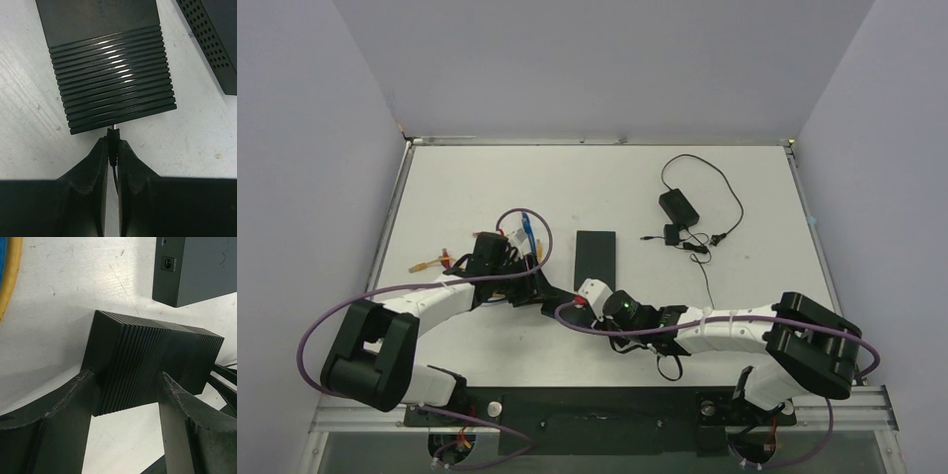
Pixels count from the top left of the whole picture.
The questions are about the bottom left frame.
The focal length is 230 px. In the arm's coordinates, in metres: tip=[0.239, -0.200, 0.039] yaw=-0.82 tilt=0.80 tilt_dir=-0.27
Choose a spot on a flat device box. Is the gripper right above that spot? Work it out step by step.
Flat device box: pixel (208, 254)
Where the gripper would land: (119, 370)
Offset right in the image ≈ 0.082 m
Offset up in the image ≈ 0.066 m
Image right, in the arm's axes = (cos(yaw), sin(yaw)) = (cos(-0.82), sin(-0.82)) = (0.682, -0.731)
Image up, in the arm's axes = (-sin(yaw), cos(yaw)) = (0.731, 0.682)
Move = offset right * image right + offset up * image up = 0.082 * (0.682, -0.731) + 0.066 * (0.731, 0.682) = (0.104, -0.015) m
Goal = tip + move = (0.239, -0.200) + (0.104, -0.015) = (0.343, -0.215) m
Length of the move = sqrt(0.104^2 + (-0.015)^2) = 0.105 m
Lined up (within 0.02 m)? 0.105 >= 0.02, so no
